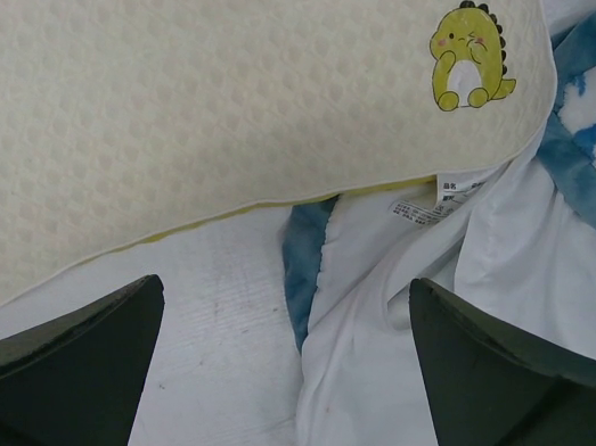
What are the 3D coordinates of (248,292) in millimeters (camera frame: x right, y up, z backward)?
(-39, -56, -357)

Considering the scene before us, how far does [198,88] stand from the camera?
0.852ft

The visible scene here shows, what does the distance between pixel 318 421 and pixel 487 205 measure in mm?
211

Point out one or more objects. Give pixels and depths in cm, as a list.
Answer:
- pillow (204, 93): 26.1 cm

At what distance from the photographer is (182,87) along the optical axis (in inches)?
10.20

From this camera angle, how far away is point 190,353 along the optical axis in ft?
1.18

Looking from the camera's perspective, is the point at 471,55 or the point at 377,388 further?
the point at 377,388

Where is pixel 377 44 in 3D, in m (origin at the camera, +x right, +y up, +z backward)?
(0.045, 0.101, -0.256)

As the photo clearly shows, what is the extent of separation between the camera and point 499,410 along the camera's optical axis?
0.08 m

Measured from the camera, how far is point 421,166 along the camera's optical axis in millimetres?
286

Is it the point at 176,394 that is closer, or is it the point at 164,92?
the point at 164,92

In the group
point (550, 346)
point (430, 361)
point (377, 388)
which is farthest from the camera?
point (377, 388)

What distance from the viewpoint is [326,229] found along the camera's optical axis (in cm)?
33.9

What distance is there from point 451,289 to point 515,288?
0.06 meters

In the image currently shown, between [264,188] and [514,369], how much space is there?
0.722 feet

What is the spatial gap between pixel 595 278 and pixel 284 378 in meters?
0.27

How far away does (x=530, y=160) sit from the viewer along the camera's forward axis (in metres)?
0.34

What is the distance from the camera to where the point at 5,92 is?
0.25m
